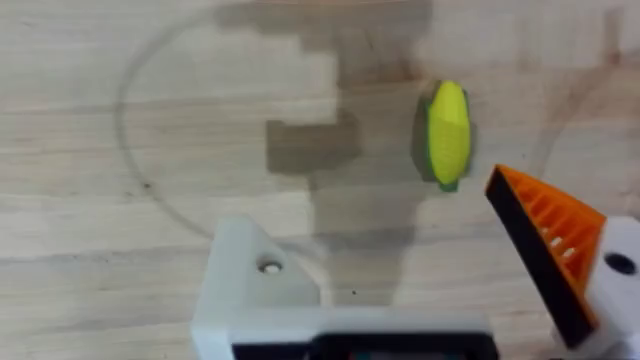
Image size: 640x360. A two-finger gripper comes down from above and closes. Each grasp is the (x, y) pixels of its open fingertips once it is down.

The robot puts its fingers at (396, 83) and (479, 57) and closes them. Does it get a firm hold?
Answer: No

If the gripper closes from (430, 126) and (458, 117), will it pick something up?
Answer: No

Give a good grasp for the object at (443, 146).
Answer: [[409, 145], [474, 138]]

